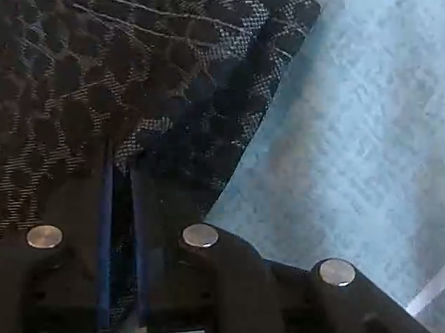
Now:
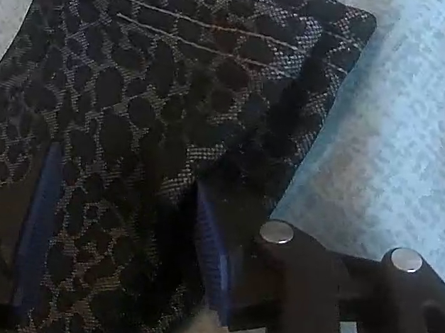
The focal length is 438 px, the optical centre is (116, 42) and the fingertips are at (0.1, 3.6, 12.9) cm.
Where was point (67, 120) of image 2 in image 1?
[28, 108]
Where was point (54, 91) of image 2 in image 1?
[15, 81]
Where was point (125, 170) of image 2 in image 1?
[88, 155]
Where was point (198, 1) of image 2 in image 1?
out of view
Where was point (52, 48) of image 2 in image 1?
[11, 39]
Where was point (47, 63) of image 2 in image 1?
[7, 54]
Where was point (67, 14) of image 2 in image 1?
[24, 6]
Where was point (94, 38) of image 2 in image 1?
[52, 28]
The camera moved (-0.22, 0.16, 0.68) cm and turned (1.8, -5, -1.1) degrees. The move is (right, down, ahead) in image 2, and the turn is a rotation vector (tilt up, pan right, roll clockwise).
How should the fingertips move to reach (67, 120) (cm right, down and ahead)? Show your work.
Match in image 1: (28, 108)
Lens distortion: small
Without the rotation = (28, 108) rotated by (-1.8, 5, 1.1) degrees = (65, 120)
Disparity in x = 65 - 67 = -2 px, too small to triangulate
Depth by eye ≈ 14.8 cm
Right of the camera = (x - centre x) * depth / focal length = (67 - 116) * 14.8 / 438 = -1.7 cm
Down from the camera = (y - centre y) * depth / focal length = (120 - 42) * 14.8 / 438 = 2.6 cm
From the fingertips = (right, down, depth) - fingertips = (-1.7, 2.6, 14.8) - (0.1, 3.6, 12.9) = (-1.8, -1.0, 1.9) cm
Is that point where the fingertips would close? no
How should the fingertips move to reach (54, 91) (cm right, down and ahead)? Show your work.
Match in image 1: (15, 81)
Lens distortion: small
Without the rotation = (15, 81) rotated by (-1.8, 5, 1.1) degrees = (53, 93)
Disparity in y = 93 - 91 = 2 px, too small to triangulate
Depth by eye ≈ 15.7 cm
Right of the camera = (x - centre x) * depth / focal length = (54 - 116) * 15.7 / 438 = -2.2 cm
Down from the camera = (y - centre y) * depth / focal length = (91 - 42) * 15.7 / 438 = 1.8 cm
From the fingertips = (right, down, depth) - fingertips = (-2.2, 1.8, 15.7) - (0.1, 3.6, 12.9) = (-2.3, -1.8, 2.8) cm
Is that point where the fingertips would close? no
